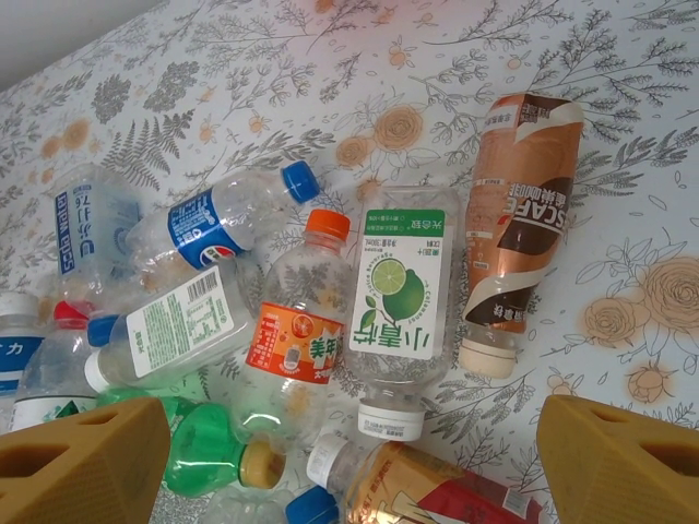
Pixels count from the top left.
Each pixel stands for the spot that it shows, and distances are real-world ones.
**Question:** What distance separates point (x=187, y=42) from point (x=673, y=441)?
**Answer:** ~0.525 meters

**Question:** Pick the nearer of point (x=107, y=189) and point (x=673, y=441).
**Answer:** Point (x=673, y=441)

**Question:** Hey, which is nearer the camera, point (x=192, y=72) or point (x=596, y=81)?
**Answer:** Point (x=596, y=81)

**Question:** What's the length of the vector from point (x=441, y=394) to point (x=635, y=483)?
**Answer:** ~0.224 meters

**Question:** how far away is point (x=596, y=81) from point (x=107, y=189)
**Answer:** ~0.400 meters

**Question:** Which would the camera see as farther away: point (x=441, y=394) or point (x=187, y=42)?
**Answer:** Point (x=187, y=42)

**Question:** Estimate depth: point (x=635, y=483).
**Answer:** ~0.064 meters

